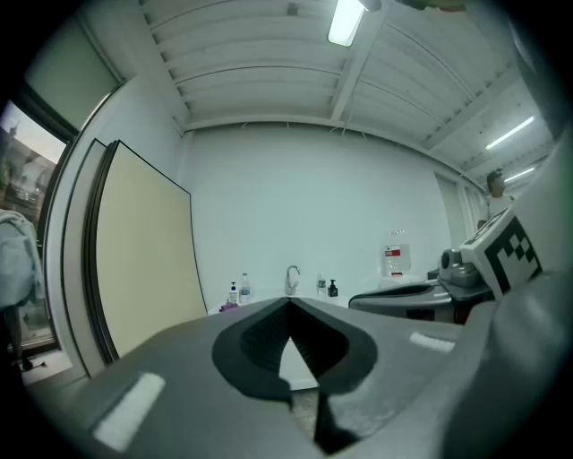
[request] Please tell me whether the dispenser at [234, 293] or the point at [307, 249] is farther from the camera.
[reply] The point at [307, 249] lies farther out.
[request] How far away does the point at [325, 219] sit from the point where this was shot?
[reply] Depth: 1.35 m.
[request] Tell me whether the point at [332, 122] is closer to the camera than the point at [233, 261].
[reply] No
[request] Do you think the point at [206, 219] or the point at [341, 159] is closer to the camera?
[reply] The point at [206, 219] is closest.
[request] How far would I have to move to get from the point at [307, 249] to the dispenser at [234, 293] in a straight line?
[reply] About 0.75 m, straight-line.
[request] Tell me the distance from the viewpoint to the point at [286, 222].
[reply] Maybe 1.32 m.
